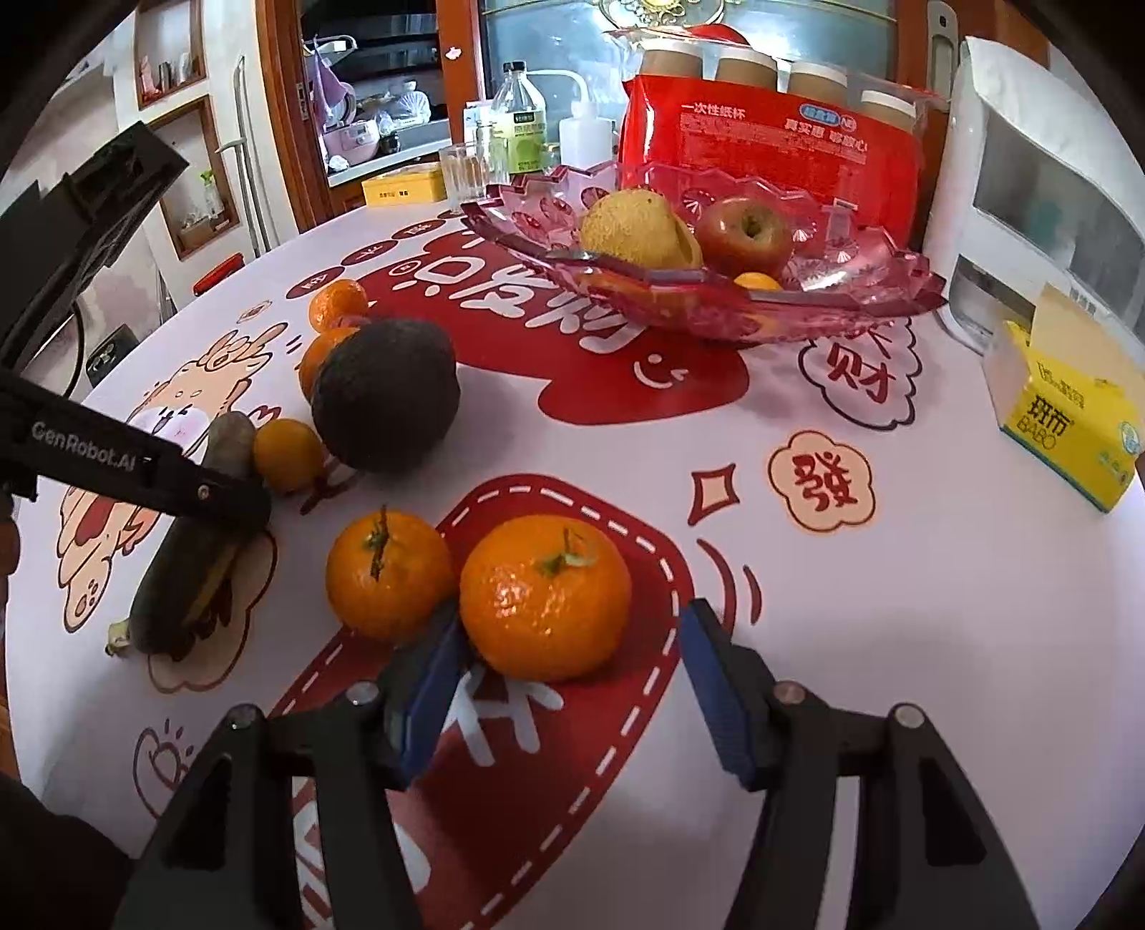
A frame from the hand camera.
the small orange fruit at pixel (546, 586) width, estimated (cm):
4.2
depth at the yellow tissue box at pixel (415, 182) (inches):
18.5
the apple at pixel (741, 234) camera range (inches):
8.7
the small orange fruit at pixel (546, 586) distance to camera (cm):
9.9
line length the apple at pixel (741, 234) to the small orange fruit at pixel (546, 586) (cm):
24.2
